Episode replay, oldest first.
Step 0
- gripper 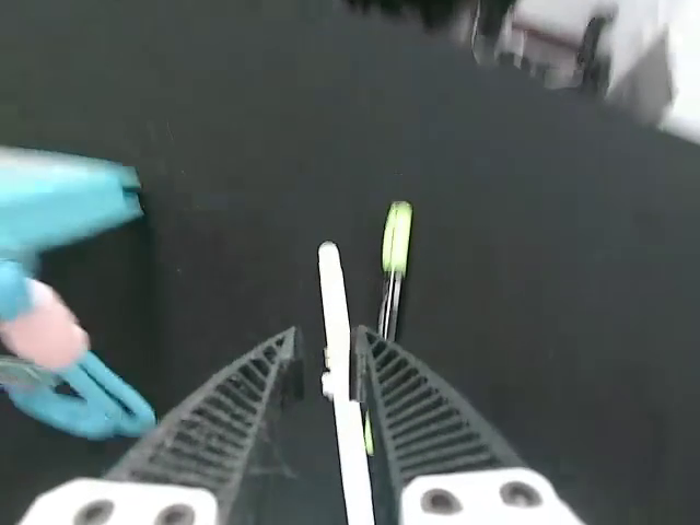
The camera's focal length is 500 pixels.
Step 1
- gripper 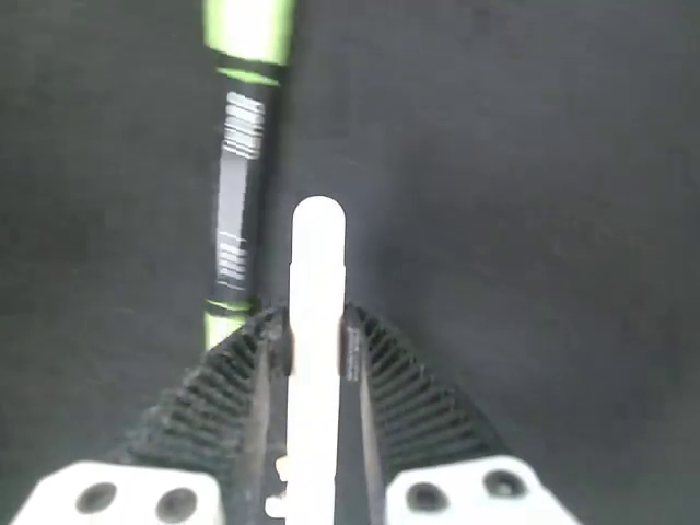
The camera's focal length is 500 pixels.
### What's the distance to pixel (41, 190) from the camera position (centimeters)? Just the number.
15.1

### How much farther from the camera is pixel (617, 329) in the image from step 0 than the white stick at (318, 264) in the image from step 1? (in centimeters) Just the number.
16.8

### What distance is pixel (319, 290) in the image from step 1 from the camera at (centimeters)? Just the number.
12.0

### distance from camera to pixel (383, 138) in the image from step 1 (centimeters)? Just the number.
14.6

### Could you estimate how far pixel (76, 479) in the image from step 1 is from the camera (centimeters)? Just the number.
7.5

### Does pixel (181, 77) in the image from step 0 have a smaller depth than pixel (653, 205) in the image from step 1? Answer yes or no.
No

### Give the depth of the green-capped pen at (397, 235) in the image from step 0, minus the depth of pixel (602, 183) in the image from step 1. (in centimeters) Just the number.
12.8

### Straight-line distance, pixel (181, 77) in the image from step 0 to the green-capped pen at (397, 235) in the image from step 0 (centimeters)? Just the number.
17.4

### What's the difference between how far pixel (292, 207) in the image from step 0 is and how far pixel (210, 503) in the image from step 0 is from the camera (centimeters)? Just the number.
21.5

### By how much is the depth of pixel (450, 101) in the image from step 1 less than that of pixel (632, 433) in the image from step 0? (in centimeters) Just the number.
11.9

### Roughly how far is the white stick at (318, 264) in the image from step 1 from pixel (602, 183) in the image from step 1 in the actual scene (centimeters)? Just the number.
9.2

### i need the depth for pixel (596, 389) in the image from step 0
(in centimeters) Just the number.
26.9

